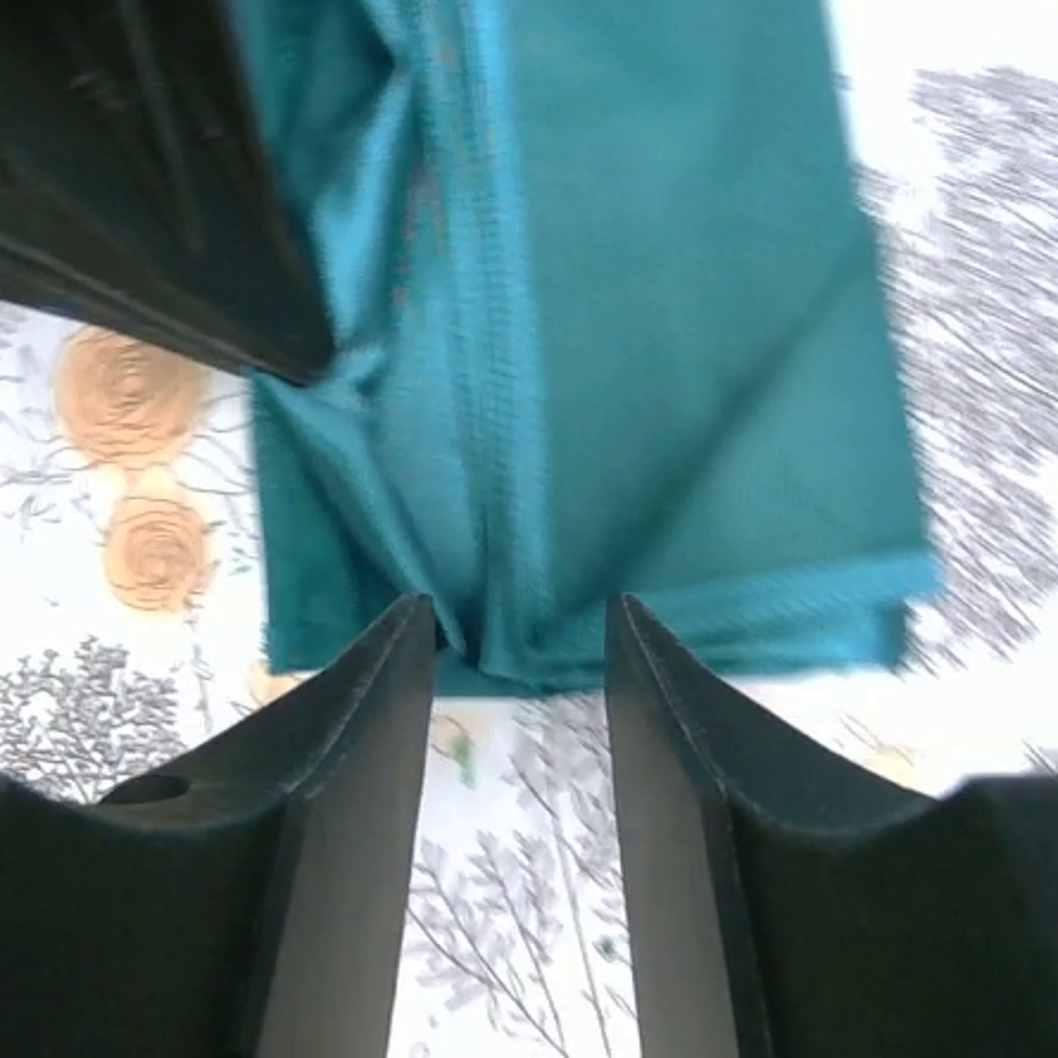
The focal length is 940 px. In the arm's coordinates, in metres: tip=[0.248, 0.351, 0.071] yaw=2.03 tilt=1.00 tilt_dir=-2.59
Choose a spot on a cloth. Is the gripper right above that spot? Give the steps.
Cloth: pixel (555, 131)
Spot straight below the gripper: (550, 617)
Gap right in the picture ≈ 0.002 m
Gap up in the picture ≈ 0.105 m
Picture right, in the arm's axes = (cos(yaw), sin(yaw)) = (cos(2.03), sin(2.03)) = (-0.443, 0.896)
Picture up, in the arm's axes = (-sin(yaw), cos(yaw)) = (-0.896, -0.443)
Move = gap right × picture right + gap up × picture up = 0.002 × (-0.443, 0.896) + 0.105 × (-0.896, -0.443) = (-0.095, -0.045) m
New position = tip + move = (0.248, 0.351) + (-0.095, -0.045) = (0.153, 0.306) m
Distance to move = √((-0.095)² + (-0.045)²) = 0.105 m
Lined up (within 0.02 m)? 0.105 ≥ 0.02, so no
